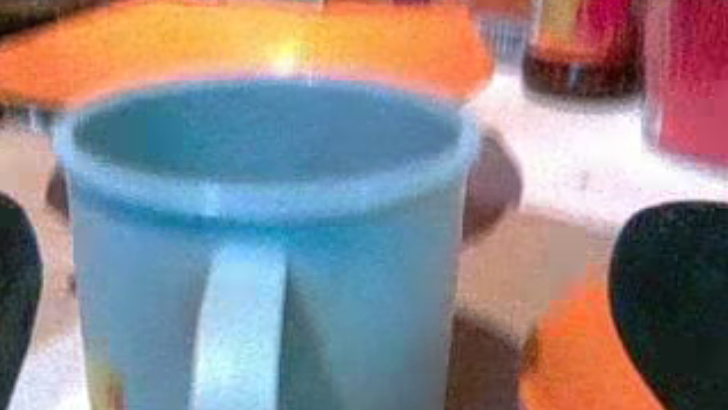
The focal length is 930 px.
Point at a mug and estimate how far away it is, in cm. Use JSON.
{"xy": [268, 223], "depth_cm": 14.9}
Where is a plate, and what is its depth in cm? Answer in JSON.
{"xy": [5, 74], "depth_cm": 33.2}
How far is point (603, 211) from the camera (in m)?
0.332
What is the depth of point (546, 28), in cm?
45.0
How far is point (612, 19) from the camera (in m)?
0.430
